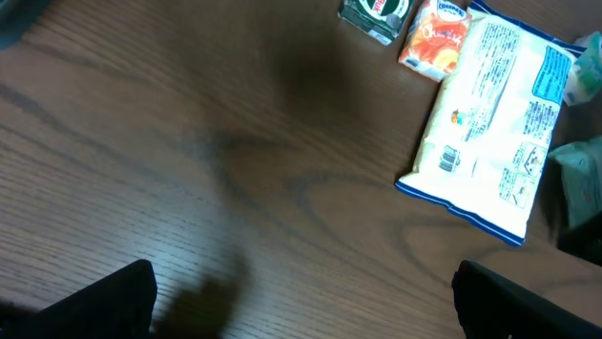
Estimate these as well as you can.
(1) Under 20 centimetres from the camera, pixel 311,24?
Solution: No.
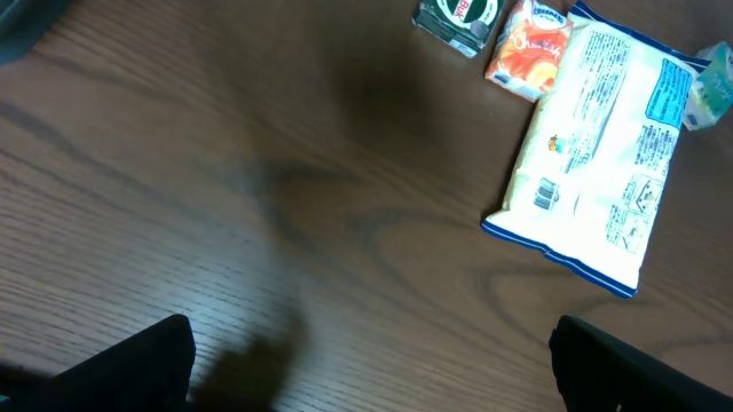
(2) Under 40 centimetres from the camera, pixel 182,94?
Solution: Yes.
